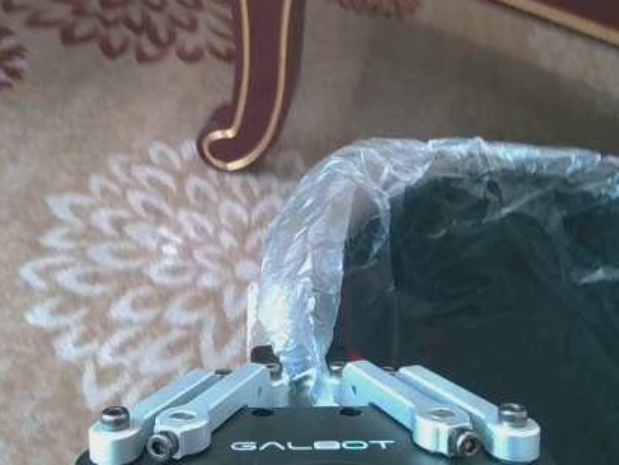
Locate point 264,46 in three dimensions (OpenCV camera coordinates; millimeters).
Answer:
(-47, -195, 616)

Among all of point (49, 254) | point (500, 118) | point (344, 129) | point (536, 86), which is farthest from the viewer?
point (536, 86)

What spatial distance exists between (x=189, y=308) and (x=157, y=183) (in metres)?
0.177

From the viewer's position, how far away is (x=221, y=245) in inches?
25.88

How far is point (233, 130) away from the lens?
27.34 inches

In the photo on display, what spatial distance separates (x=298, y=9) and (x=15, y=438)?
46.6 centimetres

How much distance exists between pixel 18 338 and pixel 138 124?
0.334 meters

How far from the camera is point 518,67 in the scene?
119.0 centimetres

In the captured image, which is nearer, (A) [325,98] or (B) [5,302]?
(B) [5,302]

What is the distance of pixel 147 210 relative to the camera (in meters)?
0.655

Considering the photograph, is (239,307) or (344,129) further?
(344,129)

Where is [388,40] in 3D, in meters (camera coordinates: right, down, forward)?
(0.145, -0.357, 1.106)

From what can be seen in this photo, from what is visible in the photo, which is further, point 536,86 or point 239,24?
point 536,86

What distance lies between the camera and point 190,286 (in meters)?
0.608

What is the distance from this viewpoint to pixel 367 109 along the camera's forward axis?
0.928 meters

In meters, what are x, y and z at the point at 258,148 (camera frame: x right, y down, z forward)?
(-0.061, -0.100, 0.704)

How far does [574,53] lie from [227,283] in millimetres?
1049

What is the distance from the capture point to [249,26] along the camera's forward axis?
60.4 centimetres

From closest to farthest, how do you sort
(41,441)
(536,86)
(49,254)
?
(41,441)
(49,254)
(536,86)

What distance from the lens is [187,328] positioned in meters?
0.574

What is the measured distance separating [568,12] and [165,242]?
44.6cm

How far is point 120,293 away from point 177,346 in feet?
0.261

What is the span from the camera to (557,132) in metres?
1.063
